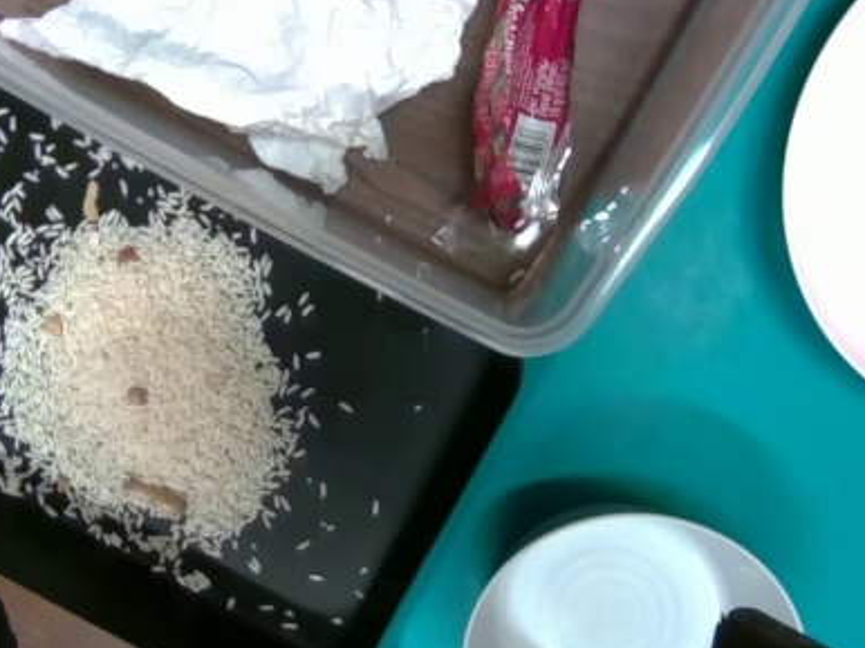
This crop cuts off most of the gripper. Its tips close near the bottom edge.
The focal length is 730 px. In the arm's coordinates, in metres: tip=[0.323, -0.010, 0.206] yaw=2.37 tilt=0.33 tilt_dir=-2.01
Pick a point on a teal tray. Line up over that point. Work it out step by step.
Teal tray: at (700, 415)
Going straight down, the gripper lands at: (426, 381)
Error right in the picture ≈ 0.110 m
Error up in the picture ≈ -0.010 m
Picture right, in the arm's axes = (cos(yaw), sin(yaw)) = (cos(2.37), sin(2.37)) = (-0.717, 0.697)
Picture up, in the arm's axes = (-sin(yaw), cos(yaw)) = (-0.697, -0.717)
Move = error right · picture right + error up · picture up = 0.110 · (-0.717, 0.697) + (-0.010) · (-0.697, -0.717) = (-0.072, 0.084) m
Target = tip + move = (0.323, -0.010) + (-0.072, 0.084) = (0.251, 0.074) m
Distance to move = √((-0.072)² + 0.084²) = 0.111 m
Lined up already (within 0.02 m)? 0.111 ≥ 0.02, so no
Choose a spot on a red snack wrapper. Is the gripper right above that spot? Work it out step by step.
Red snack wrapper: at (525, 88)
Going straight down, the gripper lands at: (426, 381)
Error right in the picture ≈ 0.033 m
Error up in the picture ≈ 0.107 m
Picture right, in the arm's axes = (cos(yaw), sin(yaw)) = (cos(2.37), sin(2.37)) = (-0.717, 0.697)
Picture up, in the arm's axes = (-sin(yaw), cos(yaw)) = (-0.697, -0.717)
Move = error right · picture right + error up · picture up = 0.033 · (-0.717, 0.697) + 0.107 · (-0.697, -0.717) = (-0.098, -0.054) m
Target = tip + move = (0.323, -0.010) + (-0.098, -0.054) = (0.225, -0.064) m
Distance to move = √((-0.098)² + (-0.054)²) = 0.112 m
Lined up (within 0.02 m)? 0.112 ≥ 0.02, so no
